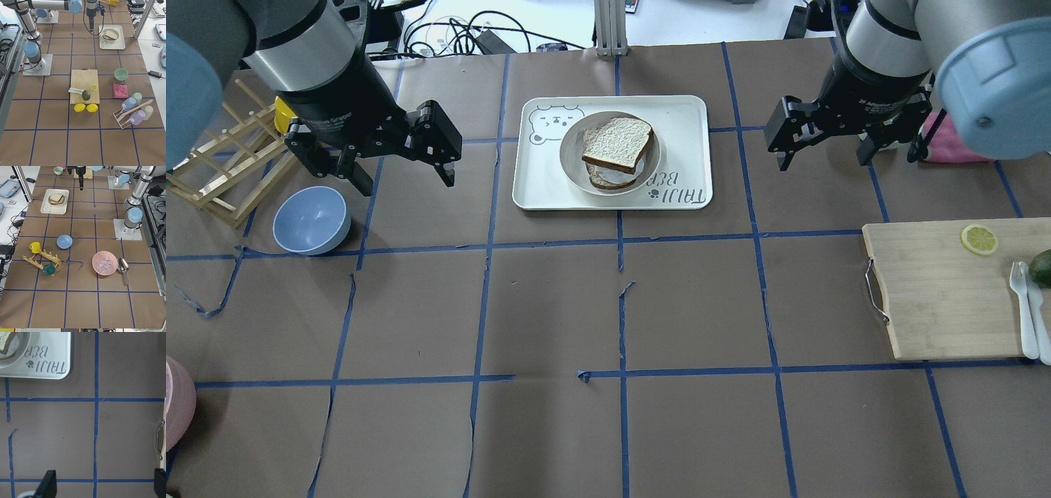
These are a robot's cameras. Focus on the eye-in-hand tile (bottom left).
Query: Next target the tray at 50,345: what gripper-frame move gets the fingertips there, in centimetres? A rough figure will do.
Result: 12 centimeters left, 22 centimeters up, 29 centimeters forward
